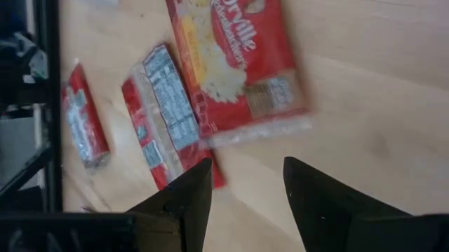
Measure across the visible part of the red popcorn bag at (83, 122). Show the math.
True size ≈ 16.0 cm
Edges: (69, 79), (98, 166)
Size in the image = √((98 − 69)² + (166 − 79)²) = 92 px
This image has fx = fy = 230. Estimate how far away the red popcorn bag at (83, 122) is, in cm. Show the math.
Depth = focal length × true size / size in the image = 230 × 16.0 / 92 = 40.0 cm
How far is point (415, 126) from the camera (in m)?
0.126
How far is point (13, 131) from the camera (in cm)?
386.9
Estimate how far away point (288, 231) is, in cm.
18.6
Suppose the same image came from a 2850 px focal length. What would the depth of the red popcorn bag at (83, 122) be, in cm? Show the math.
Depth = focal length × true size / size in the image = 2850 × 16.0 / 92 = 495.7 cm
